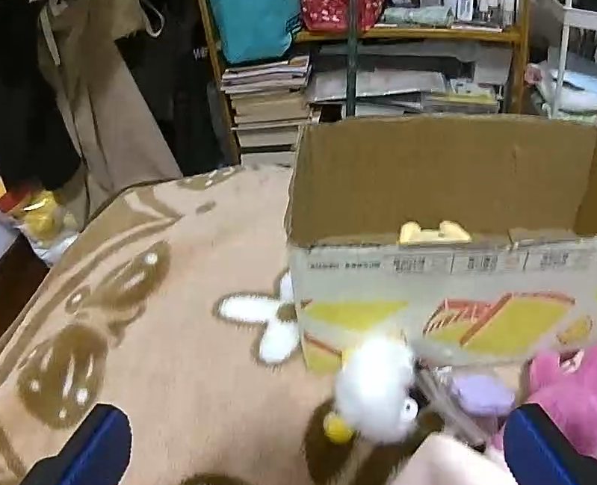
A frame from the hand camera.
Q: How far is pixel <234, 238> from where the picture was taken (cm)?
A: 41.7 centimetres
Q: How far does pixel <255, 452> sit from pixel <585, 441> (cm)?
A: 19.1 centimetres
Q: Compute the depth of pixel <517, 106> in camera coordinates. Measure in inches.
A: 37.0 inches
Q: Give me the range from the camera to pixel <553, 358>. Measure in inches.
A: 10.0 inches
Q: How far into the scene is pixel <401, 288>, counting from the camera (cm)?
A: 23.8 centimetres
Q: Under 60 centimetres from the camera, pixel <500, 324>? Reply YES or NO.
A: YES
